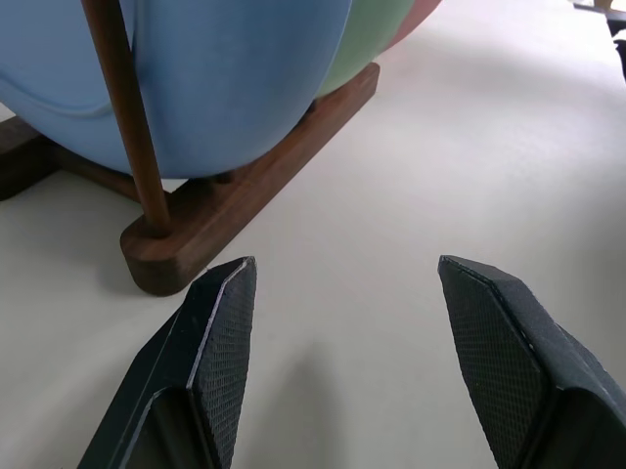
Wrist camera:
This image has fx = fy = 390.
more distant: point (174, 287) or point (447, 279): point (174, 287)
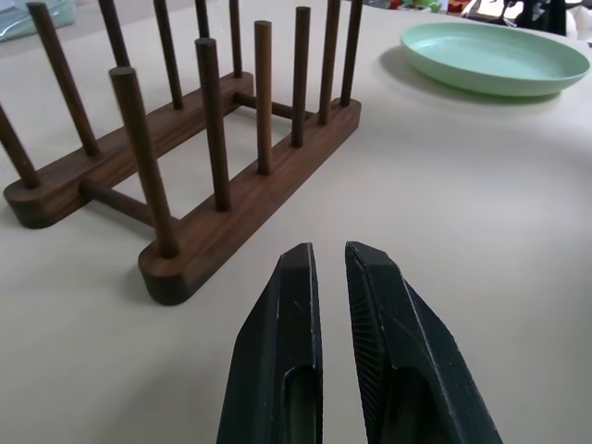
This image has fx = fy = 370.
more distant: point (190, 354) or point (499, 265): point (499, 265)
